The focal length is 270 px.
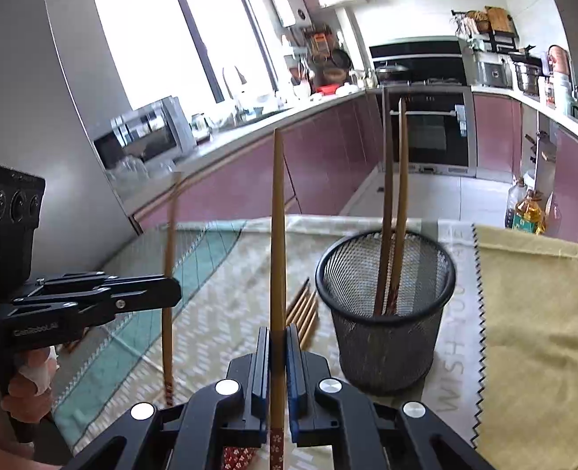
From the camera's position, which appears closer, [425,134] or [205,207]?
[205,207]

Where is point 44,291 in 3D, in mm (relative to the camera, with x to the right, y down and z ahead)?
(-171, 33, 130)

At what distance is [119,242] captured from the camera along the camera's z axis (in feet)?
1.81

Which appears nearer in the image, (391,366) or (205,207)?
(391,366)

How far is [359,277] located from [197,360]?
0.18m

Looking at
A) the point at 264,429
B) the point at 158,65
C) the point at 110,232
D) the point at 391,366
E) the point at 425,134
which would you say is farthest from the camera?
the point at 425,134

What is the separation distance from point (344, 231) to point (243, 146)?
29.64 inches

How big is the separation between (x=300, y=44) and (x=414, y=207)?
180.6cm

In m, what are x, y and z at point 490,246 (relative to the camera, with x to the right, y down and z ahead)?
(0.242, 0.006, 0.260)

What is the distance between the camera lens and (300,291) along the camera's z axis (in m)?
0.30

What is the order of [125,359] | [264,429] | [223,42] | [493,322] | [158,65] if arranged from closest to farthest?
[264,429], [493,322], [125,359], [158,65], [223,42]

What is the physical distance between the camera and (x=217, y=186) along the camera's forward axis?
0.90 meters

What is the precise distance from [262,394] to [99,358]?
1.126 feet

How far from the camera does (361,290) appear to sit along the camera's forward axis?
0.20 metres

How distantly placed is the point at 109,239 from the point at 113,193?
10.8cm

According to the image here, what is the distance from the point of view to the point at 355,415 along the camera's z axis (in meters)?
0.06

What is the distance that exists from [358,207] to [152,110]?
1502 millimetres

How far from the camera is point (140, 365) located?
0.26m

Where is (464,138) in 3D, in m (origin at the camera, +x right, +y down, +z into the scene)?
(1.420, -0.828, 1.784)

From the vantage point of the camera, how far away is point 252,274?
34.9 centimetres

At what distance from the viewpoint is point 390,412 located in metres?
0.07

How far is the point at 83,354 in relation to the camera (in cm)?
28.9

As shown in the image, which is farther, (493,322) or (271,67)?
(271,67)
